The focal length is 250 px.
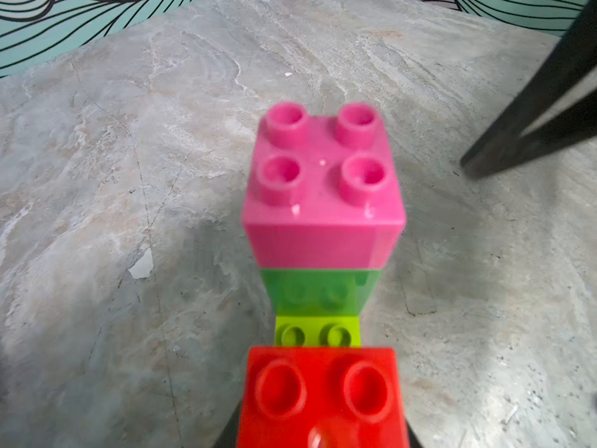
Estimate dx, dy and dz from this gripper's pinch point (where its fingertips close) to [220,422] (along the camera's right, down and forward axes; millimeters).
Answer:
(-44, 39, 30)

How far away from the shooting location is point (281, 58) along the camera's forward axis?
12.20 inches

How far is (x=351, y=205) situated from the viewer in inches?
2.11

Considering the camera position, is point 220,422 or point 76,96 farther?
point 76,96

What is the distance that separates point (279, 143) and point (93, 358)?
160 mm

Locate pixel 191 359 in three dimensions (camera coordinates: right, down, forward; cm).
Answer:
(-5.8, 6.9, 14.0)

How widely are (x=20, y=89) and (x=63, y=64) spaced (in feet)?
0.177

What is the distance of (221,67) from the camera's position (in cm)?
30.3

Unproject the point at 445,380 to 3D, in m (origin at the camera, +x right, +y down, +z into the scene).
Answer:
(0.079, 0.078, 0.128)

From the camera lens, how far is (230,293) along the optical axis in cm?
15.9

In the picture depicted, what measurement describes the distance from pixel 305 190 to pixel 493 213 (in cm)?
19.6

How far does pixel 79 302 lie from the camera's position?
16.0 cm

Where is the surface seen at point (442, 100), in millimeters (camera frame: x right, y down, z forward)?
(154, -123, 260)

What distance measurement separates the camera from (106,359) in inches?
5.61

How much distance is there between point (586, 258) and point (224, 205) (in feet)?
0.853

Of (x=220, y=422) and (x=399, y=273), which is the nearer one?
(x=220, y=422)

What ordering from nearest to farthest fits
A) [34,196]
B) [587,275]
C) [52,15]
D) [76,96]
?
1. [587,275]
2. [34,196]
3. [76,96]
4. [52,15]

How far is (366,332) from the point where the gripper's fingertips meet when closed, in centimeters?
6.0

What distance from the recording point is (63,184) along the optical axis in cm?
21.3

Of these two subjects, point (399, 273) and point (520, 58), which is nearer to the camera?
point (399, 273)

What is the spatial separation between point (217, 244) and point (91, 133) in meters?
0.176

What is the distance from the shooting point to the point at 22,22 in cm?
32.6

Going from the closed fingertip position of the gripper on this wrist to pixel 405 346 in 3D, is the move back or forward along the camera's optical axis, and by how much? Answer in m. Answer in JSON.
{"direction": "forward", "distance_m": 0.044}

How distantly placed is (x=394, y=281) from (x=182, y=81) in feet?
0.964

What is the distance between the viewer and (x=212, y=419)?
0.410ft

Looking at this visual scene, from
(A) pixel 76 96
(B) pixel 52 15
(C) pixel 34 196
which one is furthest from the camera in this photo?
(B) pixel 52 15

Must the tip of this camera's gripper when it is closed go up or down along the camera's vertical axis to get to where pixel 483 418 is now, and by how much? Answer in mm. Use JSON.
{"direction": "down", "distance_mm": 39}
